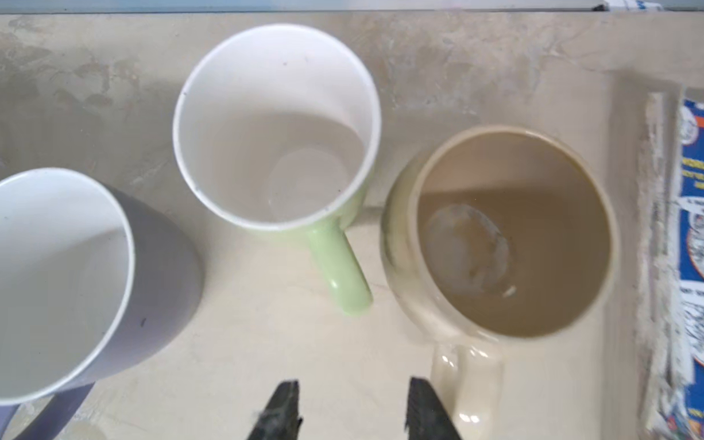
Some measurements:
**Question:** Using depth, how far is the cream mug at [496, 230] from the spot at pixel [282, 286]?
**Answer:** 5.3 inches

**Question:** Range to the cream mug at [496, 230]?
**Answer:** 9.3 inches

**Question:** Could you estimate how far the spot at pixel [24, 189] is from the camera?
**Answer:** 6.8 inches

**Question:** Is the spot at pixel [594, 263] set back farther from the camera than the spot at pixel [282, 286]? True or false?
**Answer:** False

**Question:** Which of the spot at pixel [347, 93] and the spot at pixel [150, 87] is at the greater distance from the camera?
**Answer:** The spot at pixel [150, 87]

